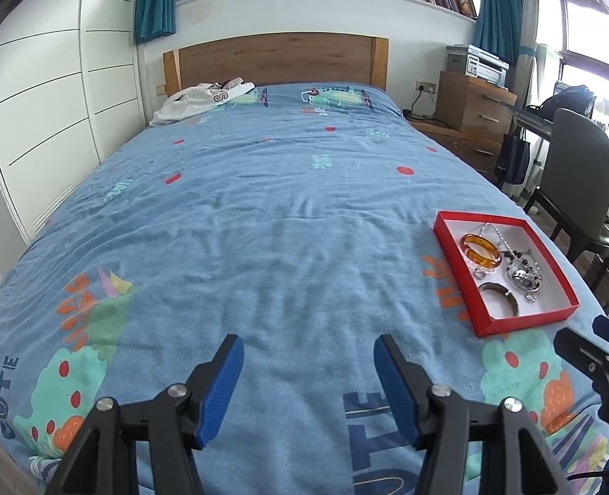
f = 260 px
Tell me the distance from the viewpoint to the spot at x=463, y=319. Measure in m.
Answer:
0.262 m
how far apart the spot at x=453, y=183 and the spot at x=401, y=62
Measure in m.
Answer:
1.583 m
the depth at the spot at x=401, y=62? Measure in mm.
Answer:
1488 mm
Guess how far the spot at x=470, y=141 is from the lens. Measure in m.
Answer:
1.479 m
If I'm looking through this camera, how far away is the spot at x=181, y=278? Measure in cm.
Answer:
32.0 cm
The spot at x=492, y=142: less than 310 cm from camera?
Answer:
Yes
